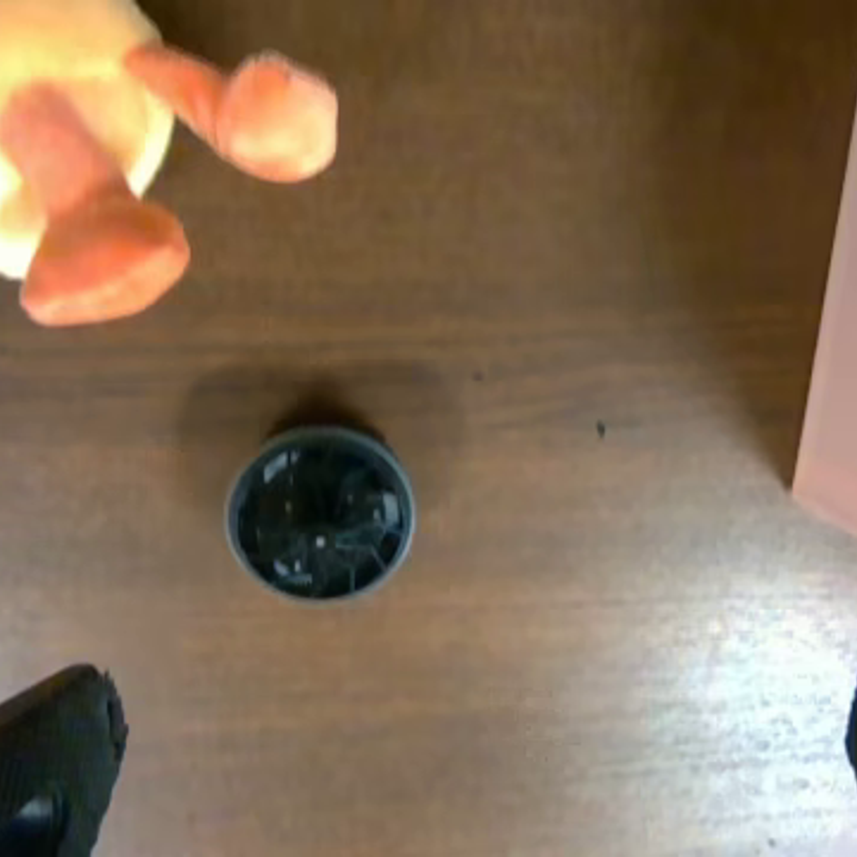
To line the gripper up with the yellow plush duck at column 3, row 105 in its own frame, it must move 6 cm up.
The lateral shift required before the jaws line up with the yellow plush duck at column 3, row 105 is 9 cm to the left.
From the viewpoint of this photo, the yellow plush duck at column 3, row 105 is 15 cm away.
